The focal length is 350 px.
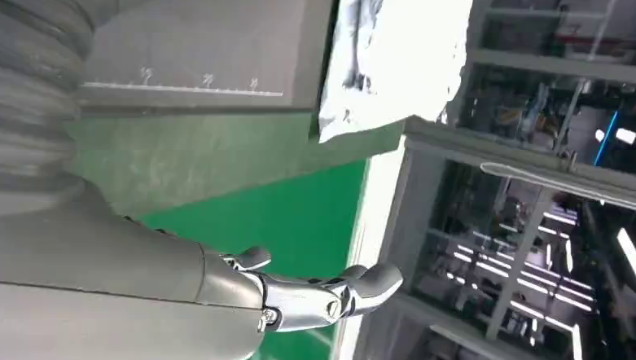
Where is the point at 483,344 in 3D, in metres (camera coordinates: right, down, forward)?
(1.137, 1.138, 2.434)

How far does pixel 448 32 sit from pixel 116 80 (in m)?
0.439

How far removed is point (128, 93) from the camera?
8.67 inches

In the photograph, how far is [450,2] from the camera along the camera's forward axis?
0.467 m

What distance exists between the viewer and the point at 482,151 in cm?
232.4

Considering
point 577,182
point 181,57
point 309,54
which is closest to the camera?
point 181,57

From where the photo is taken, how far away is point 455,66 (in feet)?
1.790

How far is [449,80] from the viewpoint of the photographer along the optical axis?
1.798 ft

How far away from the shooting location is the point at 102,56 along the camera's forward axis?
201 mm

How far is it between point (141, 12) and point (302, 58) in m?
0.167

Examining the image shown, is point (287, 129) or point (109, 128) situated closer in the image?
point (109, 128)

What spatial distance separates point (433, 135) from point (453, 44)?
83.98 inches

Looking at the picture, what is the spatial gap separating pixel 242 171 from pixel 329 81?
0.157 metres

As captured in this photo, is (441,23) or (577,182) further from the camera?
(577,182)

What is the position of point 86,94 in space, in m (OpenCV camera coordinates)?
(-0.135, -0.050, 0.201)

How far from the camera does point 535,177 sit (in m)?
2.071

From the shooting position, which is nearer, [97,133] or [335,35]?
[97,133]

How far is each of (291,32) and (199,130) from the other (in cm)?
12.5

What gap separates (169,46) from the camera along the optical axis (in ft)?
0.761

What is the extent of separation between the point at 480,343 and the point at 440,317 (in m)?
0.307

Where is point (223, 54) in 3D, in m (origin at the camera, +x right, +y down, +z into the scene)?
(-0.073, -0.097, 0.270)

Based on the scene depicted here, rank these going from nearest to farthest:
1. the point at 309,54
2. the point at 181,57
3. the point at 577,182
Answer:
the point at 181,57, the point at 309,54, the point at 577,182

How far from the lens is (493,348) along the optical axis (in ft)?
7.892
